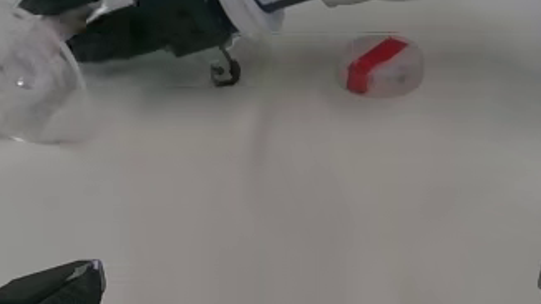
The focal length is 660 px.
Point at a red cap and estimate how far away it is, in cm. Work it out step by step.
Pixel: (374, 60)
Opposite edges: (346, 66), (424, 66)
Size in the image = 424 - 346 = 78 px
True size: about 3.7 cm
Distance from the camera = focal length * true size / size in the image = 660 * 3.7 / 78 = 31.3 cm
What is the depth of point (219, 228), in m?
0.243
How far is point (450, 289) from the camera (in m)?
0.211
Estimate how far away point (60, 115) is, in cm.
30.1
